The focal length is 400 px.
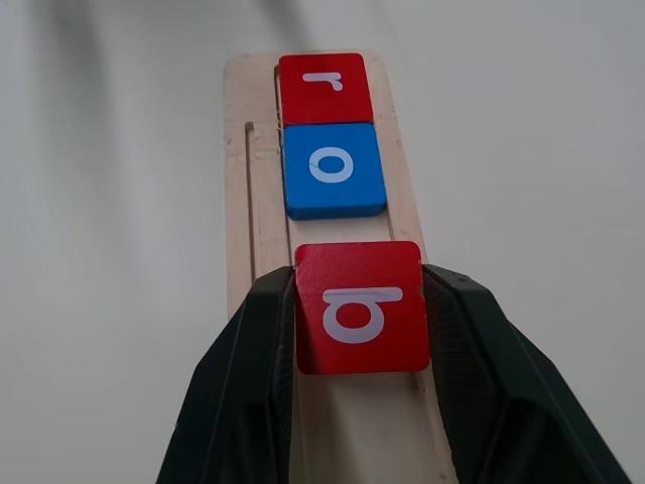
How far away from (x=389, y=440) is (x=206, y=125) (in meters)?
0.122

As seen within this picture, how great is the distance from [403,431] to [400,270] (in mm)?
40

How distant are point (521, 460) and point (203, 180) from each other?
4.74 inches

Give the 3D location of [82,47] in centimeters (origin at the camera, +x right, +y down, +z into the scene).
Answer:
(-9.6, -8.0, 16.1)

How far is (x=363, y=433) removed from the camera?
3.91 inches

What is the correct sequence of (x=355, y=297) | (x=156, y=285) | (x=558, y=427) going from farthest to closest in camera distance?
(x=156, y=285), (x=355, y=297), (x=558, y=427)

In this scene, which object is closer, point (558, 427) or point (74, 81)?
point (558, 427)

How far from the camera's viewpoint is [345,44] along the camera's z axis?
16.4 centimetres

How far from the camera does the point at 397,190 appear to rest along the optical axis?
128mm

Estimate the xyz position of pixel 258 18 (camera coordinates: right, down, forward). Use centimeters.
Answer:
(-2.5, -9.6, 16.9)

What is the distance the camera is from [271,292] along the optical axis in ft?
0.268

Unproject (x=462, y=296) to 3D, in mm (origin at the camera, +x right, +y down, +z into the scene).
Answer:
(28, 10, 76)

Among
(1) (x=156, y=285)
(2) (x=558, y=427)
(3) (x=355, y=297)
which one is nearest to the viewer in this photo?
(2) (x=558, y=427)

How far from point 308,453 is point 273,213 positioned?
67mm

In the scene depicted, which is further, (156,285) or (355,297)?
(156,285)

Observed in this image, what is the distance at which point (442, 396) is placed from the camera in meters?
0.084

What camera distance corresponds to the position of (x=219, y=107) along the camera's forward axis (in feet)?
0.496

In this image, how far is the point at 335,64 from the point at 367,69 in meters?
0.015

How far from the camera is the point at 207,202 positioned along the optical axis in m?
0.137

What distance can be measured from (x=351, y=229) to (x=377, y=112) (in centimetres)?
4.6

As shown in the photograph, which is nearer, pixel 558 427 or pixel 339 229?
pixel 558 427

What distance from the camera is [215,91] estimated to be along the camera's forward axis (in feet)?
0.506

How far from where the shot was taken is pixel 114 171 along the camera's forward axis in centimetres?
13.9
